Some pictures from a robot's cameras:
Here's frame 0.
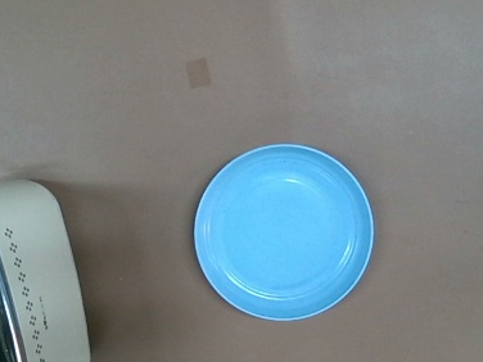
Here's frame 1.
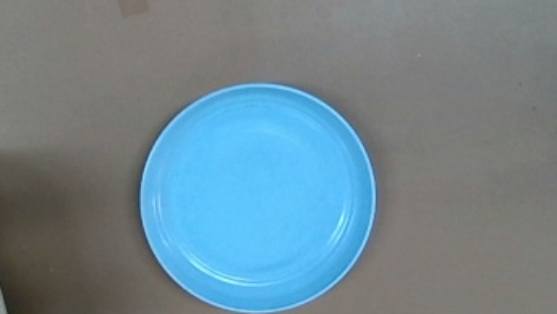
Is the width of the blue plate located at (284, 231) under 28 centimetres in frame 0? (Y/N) Y
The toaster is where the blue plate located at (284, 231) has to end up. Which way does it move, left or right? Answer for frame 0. left
